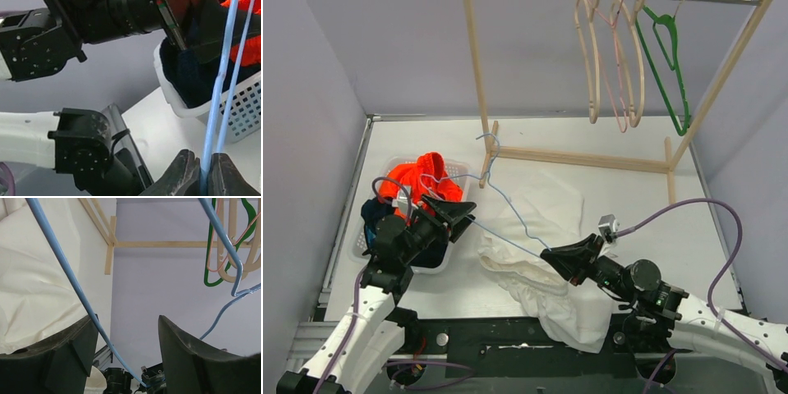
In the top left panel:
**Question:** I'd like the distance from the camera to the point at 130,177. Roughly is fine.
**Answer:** 0.53 meters

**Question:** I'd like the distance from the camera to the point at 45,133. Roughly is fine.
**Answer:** 0.47 meters

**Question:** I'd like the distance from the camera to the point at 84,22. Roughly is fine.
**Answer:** 0.36 meters

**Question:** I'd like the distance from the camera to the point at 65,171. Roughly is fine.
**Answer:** 0.48 meters

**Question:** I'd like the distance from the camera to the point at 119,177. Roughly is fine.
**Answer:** 0.50 meters

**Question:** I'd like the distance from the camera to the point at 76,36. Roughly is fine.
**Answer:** 0.36 meters

